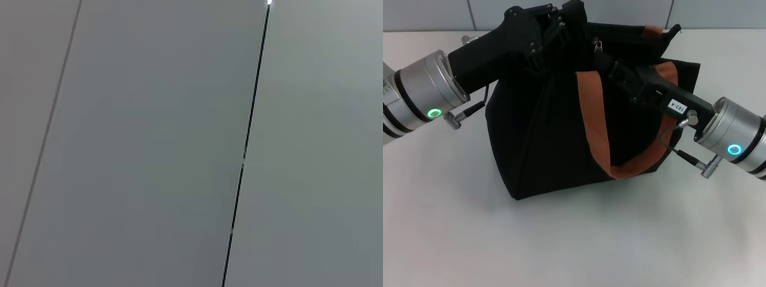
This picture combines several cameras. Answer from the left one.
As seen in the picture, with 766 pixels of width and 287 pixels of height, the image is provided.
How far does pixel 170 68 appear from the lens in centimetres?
70.6

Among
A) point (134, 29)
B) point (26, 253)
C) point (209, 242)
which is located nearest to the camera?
point (26, 253)

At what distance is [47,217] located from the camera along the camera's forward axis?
1.846 ft

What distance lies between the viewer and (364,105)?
0.82 m

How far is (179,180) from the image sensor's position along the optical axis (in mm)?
729

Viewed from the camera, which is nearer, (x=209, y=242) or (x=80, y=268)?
(x=80, y=268)

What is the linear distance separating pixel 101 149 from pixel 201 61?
0.20 m

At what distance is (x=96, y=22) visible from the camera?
0.60 m

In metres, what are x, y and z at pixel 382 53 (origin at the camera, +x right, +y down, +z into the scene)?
(0.251, -0.119, 0.829)

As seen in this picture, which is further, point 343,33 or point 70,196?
point 343,33

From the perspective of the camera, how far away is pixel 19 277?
0.54 meters

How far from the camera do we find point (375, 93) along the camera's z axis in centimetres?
81.7

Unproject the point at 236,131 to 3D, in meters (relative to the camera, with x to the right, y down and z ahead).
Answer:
(0.059, -0.016, 0.838)

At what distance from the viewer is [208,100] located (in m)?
0.78

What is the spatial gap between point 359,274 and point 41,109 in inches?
17.06

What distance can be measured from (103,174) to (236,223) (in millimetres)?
272

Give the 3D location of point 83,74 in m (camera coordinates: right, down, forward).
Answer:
(-0.098, -0.062, 0.592)

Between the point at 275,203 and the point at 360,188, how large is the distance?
11.1cm

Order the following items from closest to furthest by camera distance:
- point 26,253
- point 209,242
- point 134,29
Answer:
1. point 26,253
2. point 134,29
3. point 209,242

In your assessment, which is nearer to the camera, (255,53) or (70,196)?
(70,196)

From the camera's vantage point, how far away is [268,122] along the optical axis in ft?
2.83

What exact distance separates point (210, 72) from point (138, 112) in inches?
5.81

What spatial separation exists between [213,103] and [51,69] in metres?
0.27
